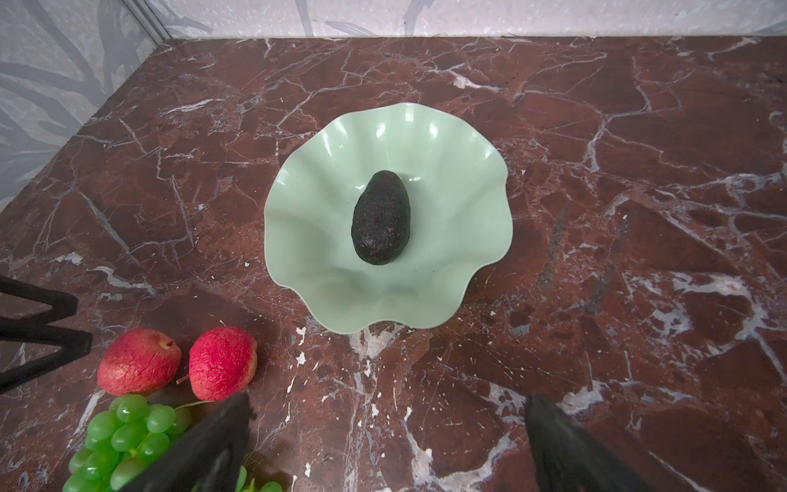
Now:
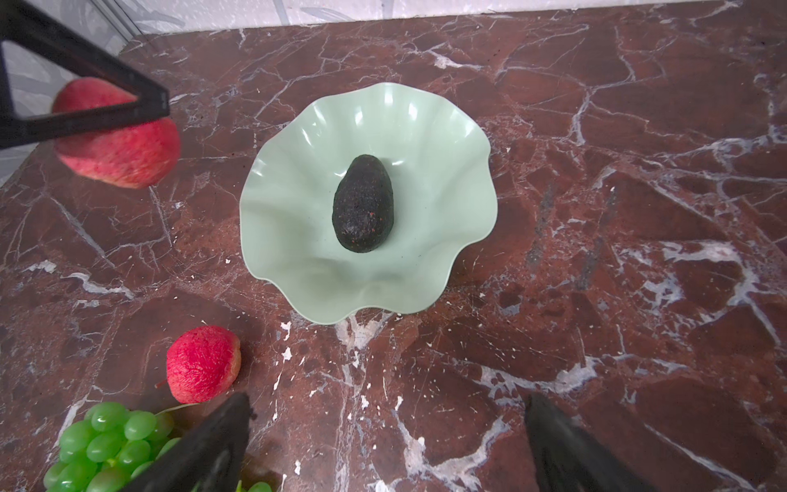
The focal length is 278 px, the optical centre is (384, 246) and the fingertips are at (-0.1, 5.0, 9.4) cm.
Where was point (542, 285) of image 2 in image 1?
[552, 307]
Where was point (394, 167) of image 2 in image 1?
[412, 183]
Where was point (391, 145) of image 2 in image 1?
[410, 162]
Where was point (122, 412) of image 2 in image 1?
[144, 405]
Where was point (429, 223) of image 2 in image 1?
[444, 239]
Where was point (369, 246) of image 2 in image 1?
[385, 259]
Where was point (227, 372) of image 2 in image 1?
[245, 373]
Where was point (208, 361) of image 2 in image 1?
[228, 362]
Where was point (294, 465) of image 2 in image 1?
[304, 468]
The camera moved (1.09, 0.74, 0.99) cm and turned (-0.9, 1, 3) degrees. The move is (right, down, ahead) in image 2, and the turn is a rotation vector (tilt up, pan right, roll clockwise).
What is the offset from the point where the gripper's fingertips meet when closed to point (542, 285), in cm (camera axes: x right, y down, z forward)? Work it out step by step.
Same point in image 1: (552, 307)
Lens distortion: small
With the camera's turn undone = (552, 307) rotated by (0.9, -1, -3) degrees = (548, 293)
Shift in y = 293 - 285 = 8 px, too small to triangulate
Depth ~ 24.0 cm
Right of the camera ~ 13.7 cm
Down from the camera ~ 3.1 cm
From the fingertips = (right, down, depth) - fingertips = (13.7, 3.1, 24.0) - (-0.1, 5.0, 9.4) = (13.8, -1.9, 14.6) cm
If I closed now, would that point be between the fingertips? no
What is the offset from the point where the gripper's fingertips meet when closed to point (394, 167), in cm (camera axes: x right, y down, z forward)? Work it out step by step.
Same point in image 1: (412, 183)
Lens distortion: small, but non-square pixels can throw off triangulation
Depth ~ 30.9 cm
Right of the camera ~ 1.2 cm
Down from the camera ~ -8.2 cm
From the fingertips = (right, down, depth) - fingertips = (1.2, -8.2, 30.9) - (-0.1, 5.0, 9.4) = (1.3, -13.2, 21.5) cm
If I closed now, would that point be between the fingertips? no
